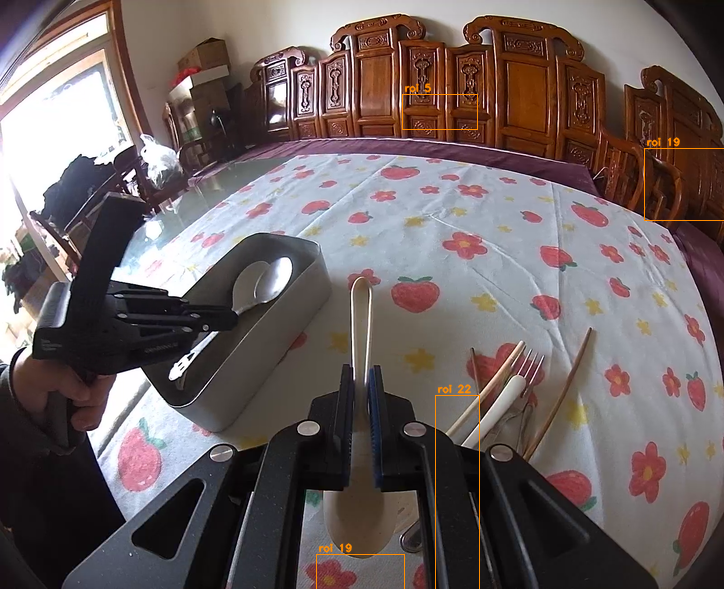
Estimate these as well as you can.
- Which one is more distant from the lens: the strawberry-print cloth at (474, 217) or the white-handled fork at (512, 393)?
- the strawberry-print cloth
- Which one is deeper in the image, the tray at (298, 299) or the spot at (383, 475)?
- the tray at (298, 299)
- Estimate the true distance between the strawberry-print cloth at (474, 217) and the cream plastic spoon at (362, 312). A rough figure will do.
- approximately 293 millimetres
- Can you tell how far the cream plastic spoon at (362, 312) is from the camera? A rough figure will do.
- approximately 159 millimetres
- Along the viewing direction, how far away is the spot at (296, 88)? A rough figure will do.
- approximately 1244 millimetres
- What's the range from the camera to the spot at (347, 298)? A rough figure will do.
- approximately 291 millimetres
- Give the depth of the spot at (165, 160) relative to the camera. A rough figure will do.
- approximately 1367 millimetres
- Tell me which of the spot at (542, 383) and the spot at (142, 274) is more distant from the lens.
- the spot at (142, 274)
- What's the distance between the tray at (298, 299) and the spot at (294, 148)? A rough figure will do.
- approximately 1327 millimetres
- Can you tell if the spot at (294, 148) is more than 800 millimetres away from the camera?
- yes
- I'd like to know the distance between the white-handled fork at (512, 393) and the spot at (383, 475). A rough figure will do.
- approximately 155 millimetres
